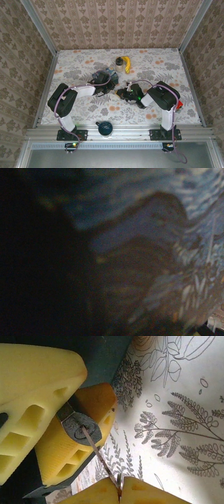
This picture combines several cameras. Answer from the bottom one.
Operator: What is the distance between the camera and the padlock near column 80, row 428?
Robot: roughly 0.094 metres
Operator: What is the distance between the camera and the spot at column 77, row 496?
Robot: roughly 0.076 metres
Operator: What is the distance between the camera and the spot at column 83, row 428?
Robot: roughly 0.094 metres
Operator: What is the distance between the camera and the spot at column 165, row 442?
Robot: roughly 0.110 metres
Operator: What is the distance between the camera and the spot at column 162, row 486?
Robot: roughly 0.121 metres
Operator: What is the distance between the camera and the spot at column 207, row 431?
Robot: roughly 0.081 metres
